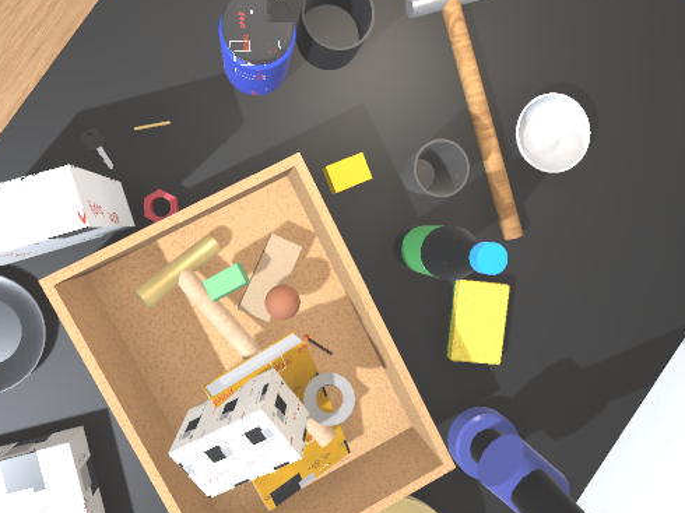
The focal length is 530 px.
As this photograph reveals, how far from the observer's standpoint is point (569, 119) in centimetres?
73.8

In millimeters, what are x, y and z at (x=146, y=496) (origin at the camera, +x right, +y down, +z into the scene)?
(-253, 309, 681)

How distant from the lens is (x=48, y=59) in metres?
1.411

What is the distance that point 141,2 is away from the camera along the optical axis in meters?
0.645

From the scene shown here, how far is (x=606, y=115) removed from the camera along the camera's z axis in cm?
76.3

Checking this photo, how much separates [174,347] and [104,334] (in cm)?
9.4

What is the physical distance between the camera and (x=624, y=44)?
762 millimetres

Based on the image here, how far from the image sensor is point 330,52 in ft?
2.040

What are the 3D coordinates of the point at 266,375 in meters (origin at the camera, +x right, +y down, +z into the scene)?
(-0.083, 0.129, 0.578)

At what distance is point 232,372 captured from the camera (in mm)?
609

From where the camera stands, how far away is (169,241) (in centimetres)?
66.5

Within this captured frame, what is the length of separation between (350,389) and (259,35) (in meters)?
0.396

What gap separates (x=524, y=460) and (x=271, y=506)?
299 mm

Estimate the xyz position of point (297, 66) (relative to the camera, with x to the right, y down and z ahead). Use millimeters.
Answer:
(-59, -245, 683)

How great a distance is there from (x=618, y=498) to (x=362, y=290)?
1.819ft

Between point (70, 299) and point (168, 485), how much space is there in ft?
0.743

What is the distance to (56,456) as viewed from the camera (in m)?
0.608
